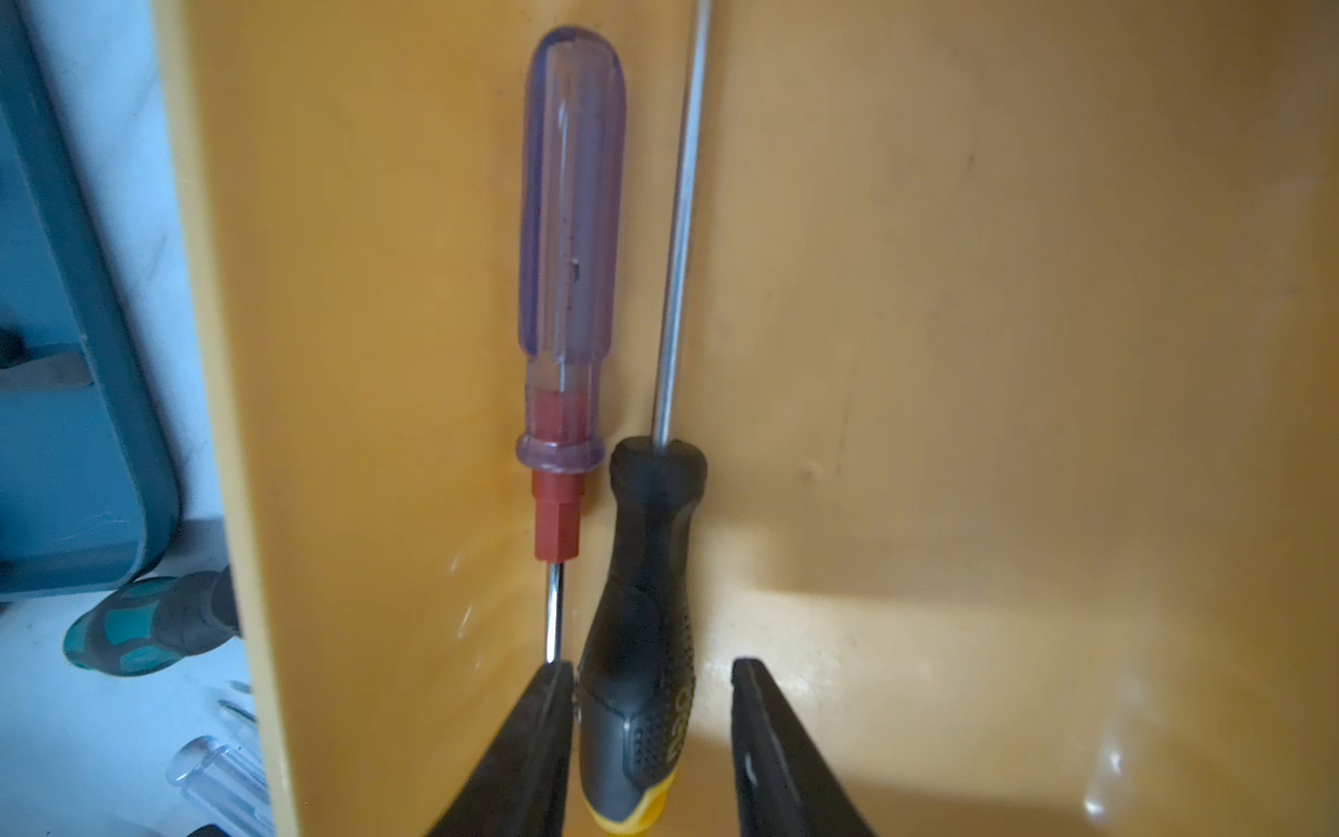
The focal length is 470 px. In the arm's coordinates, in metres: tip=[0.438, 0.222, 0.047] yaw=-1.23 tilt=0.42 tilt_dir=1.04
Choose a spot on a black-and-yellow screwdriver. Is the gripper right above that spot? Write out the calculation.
Black-and-yellow screwdriver: pixel (653, 581)
Spot straight below the gripper: (656, 675)
Error right in the picture ≈ -0.002 m
Error up in the picture ≈ 0.019 m
Picture right, in the arm's axes = (cos(yaw), sin(yaw)) = (cos(-1.23), sin(-1.23)) = (0.334, -0.942)
Picture up, in the arm's axes = (-sin(yaw), cos(yaw)) = (0.942, 0.334)
Move = error right × picture right + error up × picture up = -0.002 × (0.334, -0.942) + 0.019 × (0.942, 0.334) = (0.017, 0.008) m
Goal = tip + move = (0.438, 0.222) + (0.017, 0.008) = (0.455, 0.230) m
Distance to move = √(0.017² + 0.008²) = 0.019 m
Lined up (within 0.02 m)? 0.019 < 0.02, so yes
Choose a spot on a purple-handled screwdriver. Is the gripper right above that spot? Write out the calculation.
Purple-handled screwdriver: pixel (572, 216)
Spot straight below the gripper: (656, 675)
Error right in the picture ≈ -0.019 m
Error up in the picture ≈ 0.087 m
Picture right, in the arm's axes = (cos(yaw), sin(yaw)) = (cos(-1.23), sin(-1.23)) = (0.334, -0.942)
Picture up, in the arm's axes = (-sin(yaw), cos(yaw)) = (0.942, 0.334)
Move = error right × picture right + error up × picture up = -0.019 × (0.334, -0.942) + 0.087 × (0.942, 0.334) = (0.076, 0.047) m
Goal = tip + move = (0.438, 0.222) + (0.076, 0.047) = (0.514, 0.269) m
Distance to move = √(0.076² + 0.047²) = 0.089 m
Lined up (within 0.02 m)? 0.089 ≥ 0.02, so no
